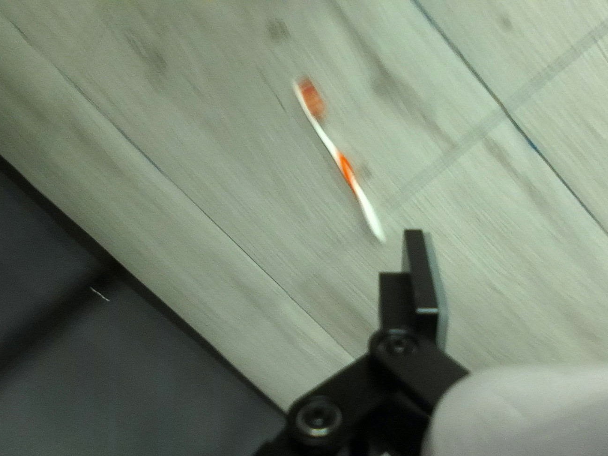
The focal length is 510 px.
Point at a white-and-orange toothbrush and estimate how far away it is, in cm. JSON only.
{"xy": [307, 93], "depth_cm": 44.8}
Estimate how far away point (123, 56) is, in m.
0.48
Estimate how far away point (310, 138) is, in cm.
47.0
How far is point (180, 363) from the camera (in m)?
0.70
